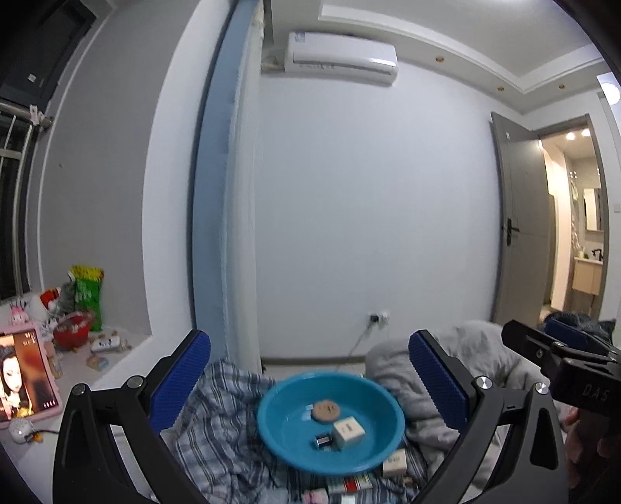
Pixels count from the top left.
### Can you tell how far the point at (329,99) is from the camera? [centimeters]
139.4cm.

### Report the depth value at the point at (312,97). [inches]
54.5in.

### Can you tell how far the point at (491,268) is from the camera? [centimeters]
162.6cm.

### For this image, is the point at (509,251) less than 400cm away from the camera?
Yes.

